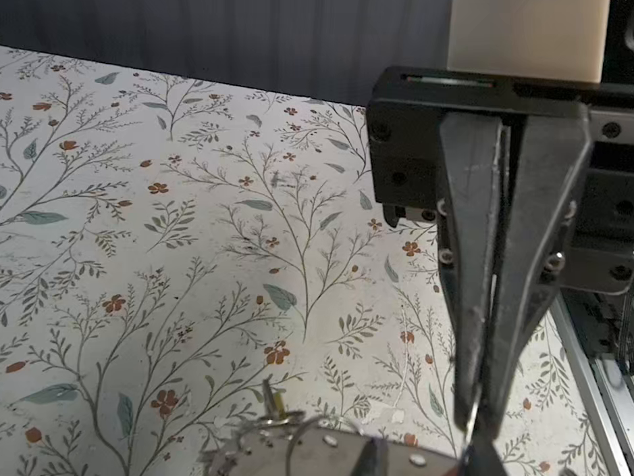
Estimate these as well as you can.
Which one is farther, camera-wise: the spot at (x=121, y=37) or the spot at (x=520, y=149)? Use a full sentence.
Between the spot at (x=121, y=37) and the spot at (x=520, y=149), the one lying at greater depth is the spot at (x=121, y=37).
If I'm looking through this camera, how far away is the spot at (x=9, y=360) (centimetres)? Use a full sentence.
The camera depth at the spot at (x=9, y=360) is 35.9 centimetres.
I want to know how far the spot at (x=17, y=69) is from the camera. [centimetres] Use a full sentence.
From where the picture was taken, the spot at (x=17, y=69) is about 60.0 centimetres away.
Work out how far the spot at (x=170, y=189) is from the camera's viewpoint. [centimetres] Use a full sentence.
The distance from the camera to the spot at (x=170, y=189) comes out to 48.3 centimetres.
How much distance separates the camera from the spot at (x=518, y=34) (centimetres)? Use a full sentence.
The depth of the spot at (x=518, y=34) is 12.5 centimetres.
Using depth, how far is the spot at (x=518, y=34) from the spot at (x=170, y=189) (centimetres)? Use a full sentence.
Between the spot at (x=518, y=34) and the spot at (x=170, y=189), the distance is 40.7 centimetres.
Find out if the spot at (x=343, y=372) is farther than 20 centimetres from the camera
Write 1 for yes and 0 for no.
1
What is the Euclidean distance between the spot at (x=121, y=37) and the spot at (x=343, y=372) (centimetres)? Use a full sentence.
In the real scene, the spot at (x=121, y=37) and the spot at (x=343, y=372) are separated by 54.1 centimetres, point to point.
